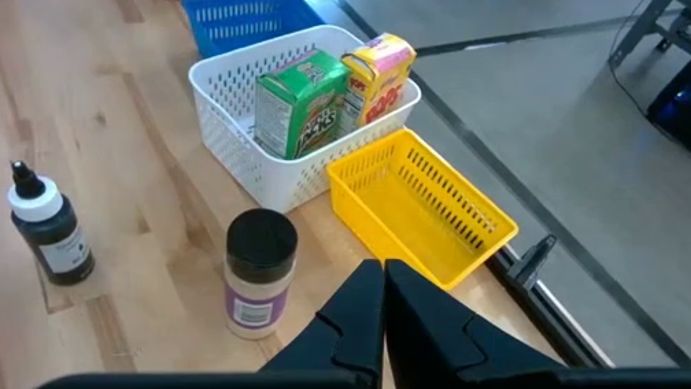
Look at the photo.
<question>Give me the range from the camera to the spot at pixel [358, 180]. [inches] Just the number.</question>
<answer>17.7</answer>
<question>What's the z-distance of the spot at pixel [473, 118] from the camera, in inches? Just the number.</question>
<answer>78.1</answer>
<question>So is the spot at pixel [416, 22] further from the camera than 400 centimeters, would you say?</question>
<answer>no</answer>
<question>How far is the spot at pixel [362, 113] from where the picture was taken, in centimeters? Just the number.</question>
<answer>40.1</answer>
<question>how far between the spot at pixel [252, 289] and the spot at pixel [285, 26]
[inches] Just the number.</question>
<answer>17.4</answer>
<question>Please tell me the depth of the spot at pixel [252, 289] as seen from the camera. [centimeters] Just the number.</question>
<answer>28.4</answer>
